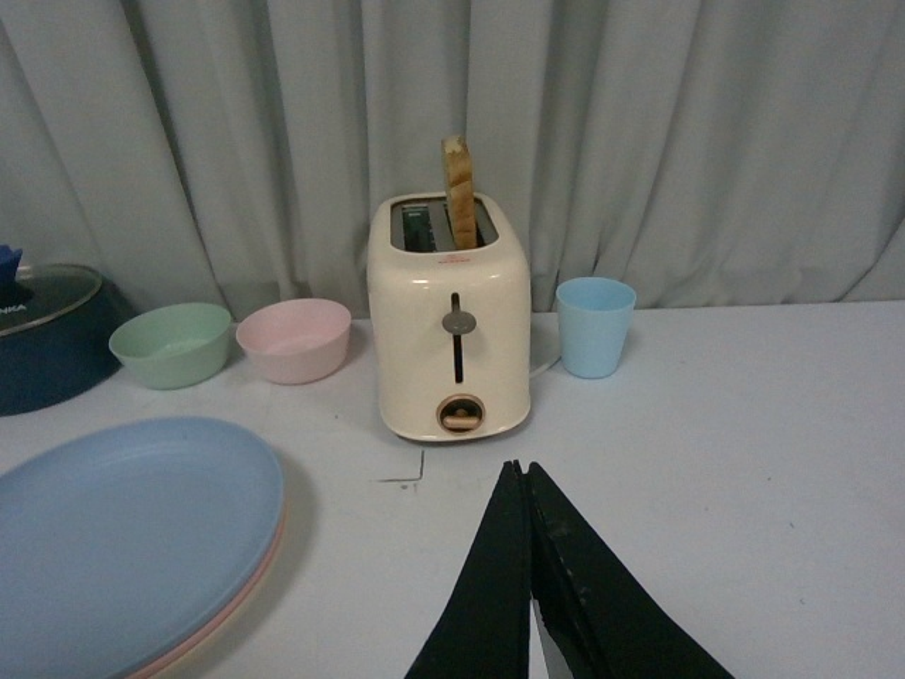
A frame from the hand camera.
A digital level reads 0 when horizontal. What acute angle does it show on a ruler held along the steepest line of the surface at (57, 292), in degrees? 3°
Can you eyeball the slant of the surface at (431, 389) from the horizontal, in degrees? 86°
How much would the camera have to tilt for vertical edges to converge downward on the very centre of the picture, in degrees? 59°
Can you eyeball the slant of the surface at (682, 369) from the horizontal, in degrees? 0°
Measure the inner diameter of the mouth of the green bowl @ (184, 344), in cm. 10 centimetres
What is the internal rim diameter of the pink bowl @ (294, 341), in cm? 11 centimetres
